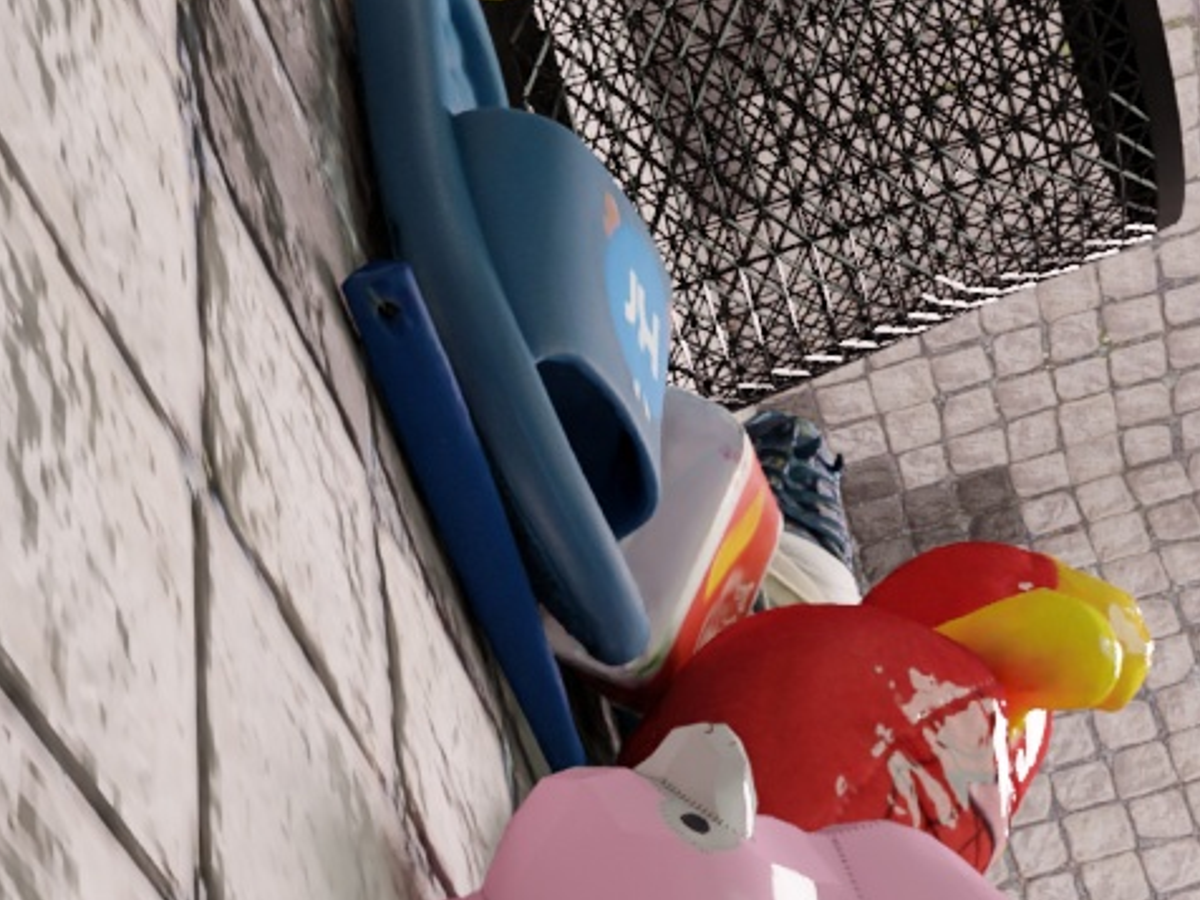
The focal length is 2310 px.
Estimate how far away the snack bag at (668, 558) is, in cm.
64.5
